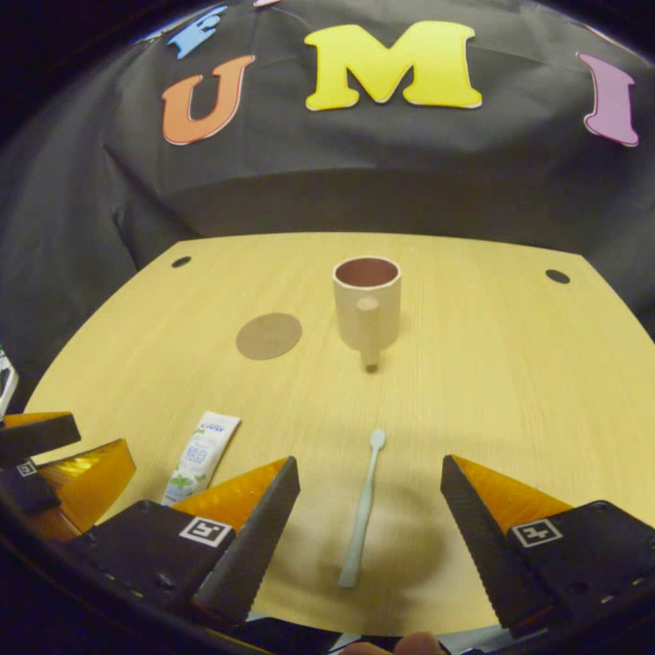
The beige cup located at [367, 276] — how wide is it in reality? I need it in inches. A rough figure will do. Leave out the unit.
3
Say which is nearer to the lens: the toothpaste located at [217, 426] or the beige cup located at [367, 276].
toothpaste
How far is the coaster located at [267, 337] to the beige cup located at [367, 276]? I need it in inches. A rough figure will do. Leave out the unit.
6
